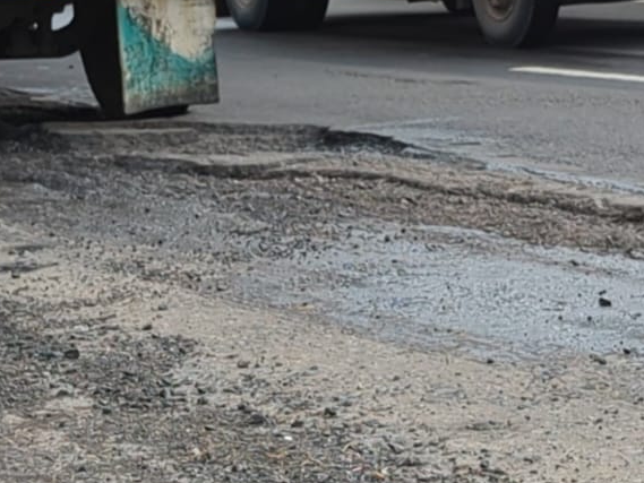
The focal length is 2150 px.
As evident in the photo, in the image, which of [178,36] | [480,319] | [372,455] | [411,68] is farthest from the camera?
[411,68]

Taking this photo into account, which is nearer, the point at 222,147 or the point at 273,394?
the point at 273,394

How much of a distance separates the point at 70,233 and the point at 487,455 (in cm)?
269

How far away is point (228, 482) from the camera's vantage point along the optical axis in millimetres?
3785

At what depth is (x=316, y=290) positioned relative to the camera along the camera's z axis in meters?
5.43

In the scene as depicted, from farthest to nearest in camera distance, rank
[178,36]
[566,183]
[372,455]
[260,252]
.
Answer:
1. [178,36]
2. [566,183]
3. [260,252]
4. [372,455]

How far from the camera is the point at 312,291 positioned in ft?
17.8

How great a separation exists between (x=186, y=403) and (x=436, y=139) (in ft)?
13.6

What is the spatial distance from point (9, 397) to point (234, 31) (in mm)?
10946

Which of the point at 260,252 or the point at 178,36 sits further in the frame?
the point at 178,36

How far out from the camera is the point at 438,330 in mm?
4932

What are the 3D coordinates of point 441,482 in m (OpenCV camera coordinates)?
(0.21, 0.42, 3.74)

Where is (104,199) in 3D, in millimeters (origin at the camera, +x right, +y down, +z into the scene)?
(-703, -135, 6996)

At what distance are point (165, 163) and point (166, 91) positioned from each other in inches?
45.8

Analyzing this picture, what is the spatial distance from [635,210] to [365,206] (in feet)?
2.81

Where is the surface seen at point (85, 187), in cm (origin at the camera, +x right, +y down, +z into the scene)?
(-80, -18, 728)

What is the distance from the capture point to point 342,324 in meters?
5.02

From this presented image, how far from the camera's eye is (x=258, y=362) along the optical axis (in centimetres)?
465

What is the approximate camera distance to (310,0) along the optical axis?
1489cm

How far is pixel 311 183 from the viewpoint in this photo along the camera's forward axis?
23.7 ft

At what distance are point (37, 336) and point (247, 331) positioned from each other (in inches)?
18.8

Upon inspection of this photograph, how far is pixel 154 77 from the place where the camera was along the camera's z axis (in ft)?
29.0

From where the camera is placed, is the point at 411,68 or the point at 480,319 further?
the point at 411,68
